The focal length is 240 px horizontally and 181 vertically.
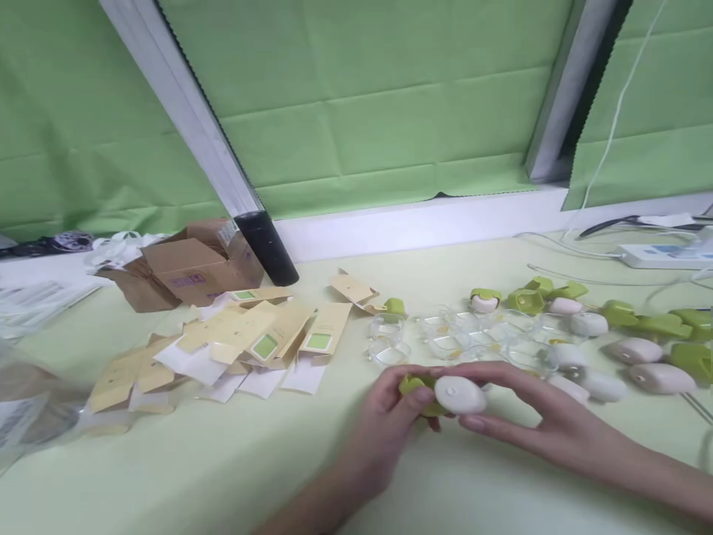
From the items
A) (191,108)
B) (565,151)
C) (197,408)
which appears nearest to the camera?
(197,408)

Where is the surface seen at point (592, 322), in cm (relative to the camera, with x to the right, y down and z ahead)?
(30.7, 9.5, 32.0)

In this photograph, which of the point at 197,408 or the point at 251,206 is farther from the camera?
the point at 251,206

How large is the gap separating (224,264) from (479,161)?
669mm

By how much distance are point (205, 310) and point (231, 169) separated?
0.417 metres

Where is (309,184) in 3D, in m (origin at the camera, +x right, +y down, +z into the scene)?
(-0.121, -0.283, 0.604)

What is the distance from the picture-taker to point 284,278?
1.773 ft

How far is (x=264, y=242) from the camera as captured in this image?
47.3cm

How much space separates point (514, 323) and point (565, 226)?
0.471 metres

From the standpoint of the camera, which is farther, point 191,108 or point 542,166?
point 542,166

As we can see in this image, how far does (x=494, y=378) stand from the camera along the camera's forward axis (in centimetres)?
19.2

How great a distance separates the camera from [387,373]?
9.69 inches

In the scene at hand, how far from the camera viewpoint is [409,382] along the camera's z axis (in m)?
0.225

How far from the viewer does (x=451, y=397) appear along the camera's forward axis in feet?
0.613

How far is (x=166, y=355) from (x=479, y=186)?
30.29 inches

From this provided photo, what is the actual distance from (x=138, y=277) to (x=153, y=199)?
337 millimetres

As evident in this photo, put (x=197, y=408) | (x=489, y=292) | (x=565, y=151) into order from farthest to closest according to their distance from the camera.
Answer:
(x=565, y=151)
(x=489, y=292)
(x=197, y=408)

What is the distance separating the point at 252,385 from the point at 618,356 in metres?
0.463

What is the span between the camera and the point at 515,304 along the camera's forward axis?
38.2cm

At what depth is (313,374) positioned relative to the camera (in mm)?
332

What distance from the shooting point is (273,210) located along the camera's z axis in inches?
25.36

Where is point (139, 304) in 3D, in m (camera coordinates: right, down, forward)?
(-0.493, 0.110, 0.526)
